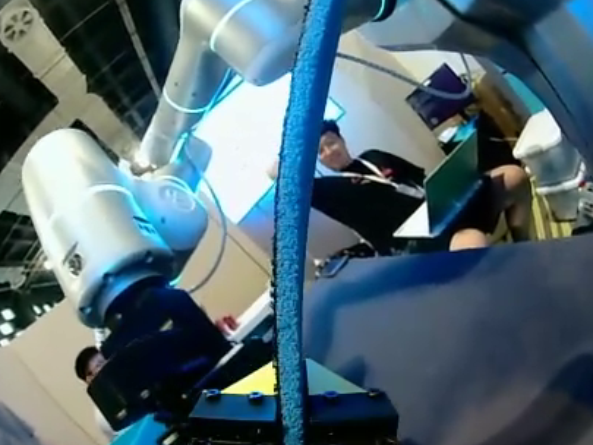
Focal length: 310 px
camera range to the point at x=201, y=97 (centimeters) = 48.2
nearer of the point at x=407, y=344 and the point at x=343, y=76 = point at x=407, y=344
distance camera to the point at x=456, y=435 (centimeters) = 19.3
